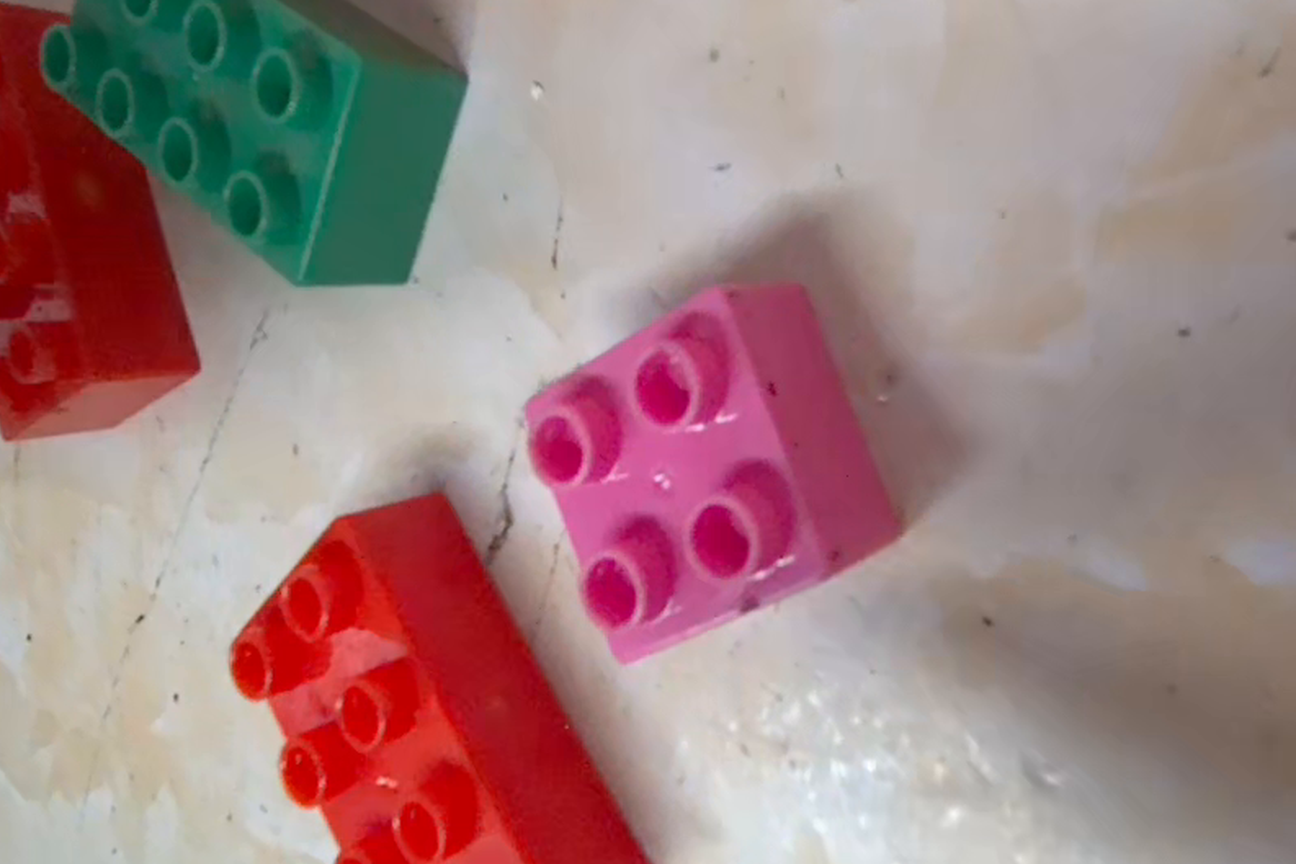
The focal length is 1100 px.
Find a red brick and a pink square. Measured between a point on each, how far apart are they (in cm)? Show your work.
Red brick: pixel (440, 753), depth ~ 15.0 cm
Pink square: pixel (710, 466), depth ~ 12.1 cm
Offset across the image ~ 5.4 cm
Depth offset = 15.0 - 12.1 = 2.9 cm
Total distance = sqrt(offset across the image**2 + depth offset**2) = sqrt(5.4**2 + 2.9**2) = 6.1 cm
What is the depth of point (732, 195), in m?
0.141
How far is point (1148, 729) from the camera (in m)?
0.121
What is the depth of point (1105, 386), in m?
0.120
